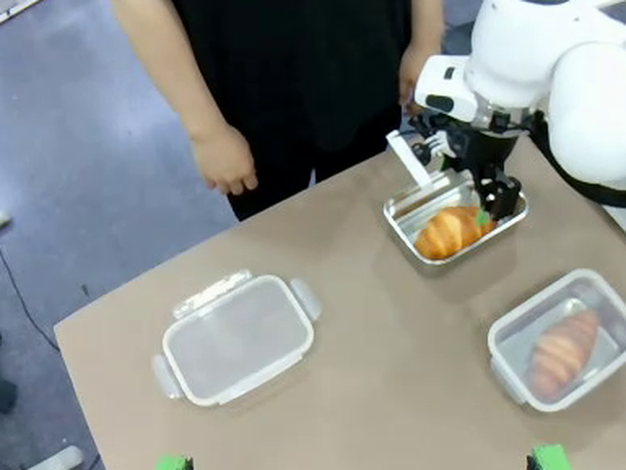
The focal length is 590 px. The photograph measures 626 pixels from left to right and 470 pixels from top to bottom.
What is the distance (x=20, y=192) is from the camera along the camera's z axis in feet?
7.049

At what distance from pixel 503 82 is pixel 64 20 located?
2856mm

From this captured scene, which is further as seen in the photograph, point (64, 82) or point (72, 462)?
point (64, 82)

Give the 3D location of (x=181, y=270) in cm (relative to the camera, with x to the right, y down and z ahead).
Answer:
(-19.0, 4.9, 83.7)

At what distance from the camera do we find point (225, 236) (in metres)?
0.862

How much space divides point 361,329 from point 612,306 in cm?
33.5

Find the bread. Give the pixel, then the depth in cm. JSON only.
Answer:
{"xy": [447, 230], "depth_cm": 77.9}

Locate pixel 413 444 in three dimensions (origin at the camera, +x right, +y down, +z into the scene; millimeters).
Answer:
(121, 253, 676)

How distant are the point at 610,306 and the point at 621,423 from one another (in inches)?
6.11

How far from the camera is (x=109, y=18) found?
2.721 metres

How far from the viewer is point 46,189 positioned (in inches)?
84.11

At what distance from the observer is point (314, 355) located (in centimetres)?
75.1

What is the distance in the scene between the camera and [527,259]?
0.799 m

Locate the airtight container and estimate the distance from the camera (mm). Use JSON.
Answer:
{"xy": [566, 340], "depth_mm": 703}

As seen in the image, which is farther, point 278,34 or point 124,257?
point 124,257

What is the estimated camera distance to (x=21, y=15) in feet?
9.470

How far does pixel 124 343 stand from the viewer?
2.568 feet

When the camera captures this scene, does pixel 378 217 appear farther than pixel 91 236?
No

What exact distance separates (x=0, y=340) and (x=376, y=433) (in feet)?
5.303
